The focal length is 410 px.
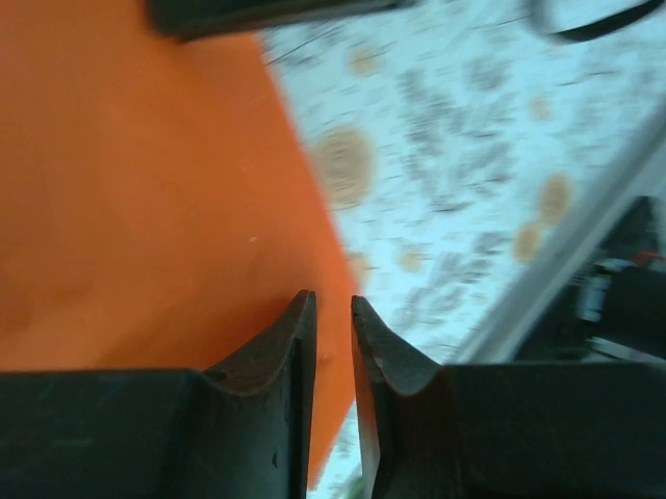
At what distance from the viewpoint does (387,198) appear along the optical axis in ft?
0.723

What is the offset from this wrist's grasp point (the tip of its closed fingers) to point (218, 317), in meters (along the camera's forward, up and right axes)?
(0.024, -0.010, -0.048)

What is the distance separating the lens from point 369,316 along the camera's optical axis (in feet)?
0.381

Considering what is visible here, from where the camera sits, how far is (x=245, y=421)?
1.84 inches

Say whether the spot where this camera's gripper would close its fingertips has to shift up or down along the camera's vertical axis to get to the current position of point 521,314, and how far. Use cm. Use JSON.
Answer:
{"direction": "down", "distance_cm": 2.9}

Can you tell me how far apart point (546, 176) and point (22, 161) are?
29.8cm

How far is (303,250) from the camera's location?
19.4 cm

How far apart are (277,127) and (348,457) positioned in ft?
0.619

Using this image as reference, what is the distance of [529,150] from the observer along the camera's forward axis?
10.68 inches

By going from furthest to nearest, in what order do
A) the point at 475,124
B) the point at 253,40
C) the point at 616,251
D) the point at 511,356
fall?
the point at 616,251, the point at 511,356, the point at 475,124, the point at 253,40

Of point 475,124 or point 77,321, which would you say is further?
point 475,124

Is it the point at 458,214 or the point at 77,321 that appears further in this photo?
the point at 458,214

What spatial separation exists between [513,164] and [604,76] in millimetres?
116

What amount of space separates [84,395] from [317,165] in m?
0.172

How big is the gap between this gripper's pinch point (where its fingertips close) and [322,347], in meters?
0.066

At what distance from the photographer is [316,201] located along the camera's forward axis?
0.646ft

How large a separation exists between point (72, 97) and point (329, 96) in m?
0.106

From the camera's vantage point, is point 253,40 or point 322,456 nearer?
point 253,40

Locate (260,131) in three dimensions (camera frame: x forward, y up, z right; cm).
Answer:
(17.5, 5.1, -2.9)

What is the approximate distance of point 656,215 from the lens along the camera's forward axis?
0.358m

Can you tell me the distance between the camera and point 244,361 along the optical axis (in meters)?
0.084

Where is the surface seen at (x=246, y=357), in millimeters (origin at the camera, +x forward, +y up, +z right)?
(87, -23, -18)

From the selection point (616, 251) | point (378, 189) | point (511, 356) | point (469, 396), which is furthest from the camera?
point (616, 251)

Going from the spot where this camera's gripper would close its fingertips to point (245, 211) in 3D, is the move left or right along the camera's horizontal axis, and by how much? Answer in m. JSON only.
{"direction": "left", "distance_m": 0.037}

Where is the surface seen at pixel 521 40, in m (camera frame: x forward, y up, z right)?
(0.251, 0.131, 0.120)

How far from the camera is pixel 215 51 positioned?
6.26 inches

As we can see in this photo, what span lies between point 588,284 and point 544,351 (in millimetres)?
65
